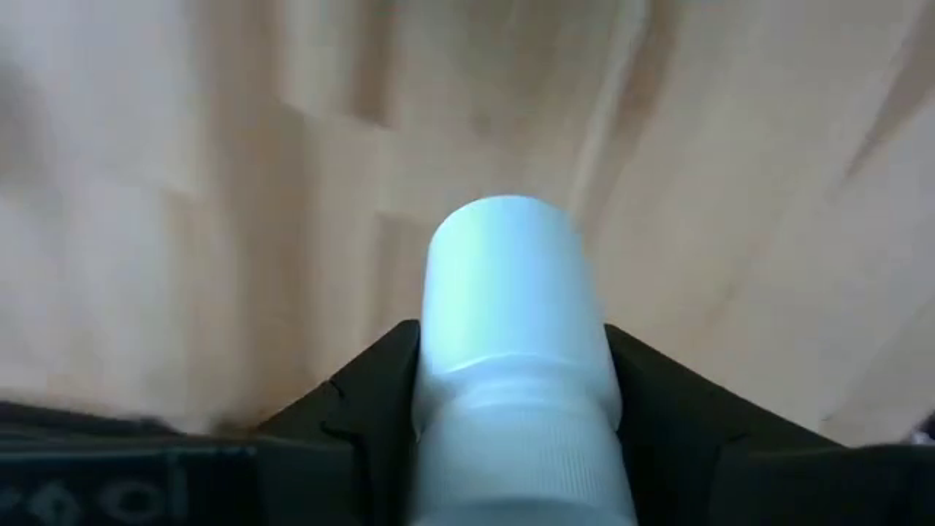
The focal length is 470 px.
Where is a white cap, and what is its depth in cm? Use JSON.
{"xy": [517, 393], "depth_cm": 7.3}
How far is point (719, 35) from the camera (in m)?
0.18
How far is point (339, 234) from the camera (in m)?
0.23
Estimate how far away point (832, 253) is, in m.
0.22
